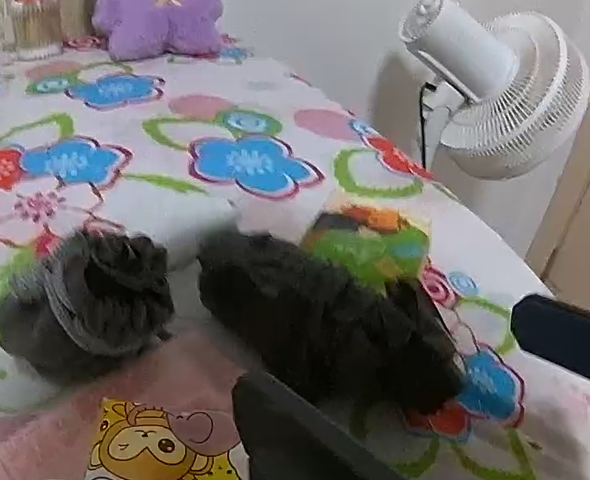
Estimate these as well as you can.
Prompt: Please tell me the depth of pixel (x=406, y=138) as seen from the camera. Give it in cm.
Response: 94.5

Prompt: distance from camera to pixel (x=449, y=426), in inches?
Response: 7.1

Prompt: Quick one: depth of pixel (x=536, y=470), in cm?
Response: 17.0

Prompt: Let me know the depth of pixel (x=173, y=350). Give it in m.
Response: 0.178

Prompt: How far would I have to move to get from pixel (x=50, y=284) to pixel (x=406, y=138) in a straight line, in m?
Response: 0.884

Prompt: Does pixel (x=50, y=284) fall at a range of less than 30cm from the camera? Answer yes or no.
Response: yes

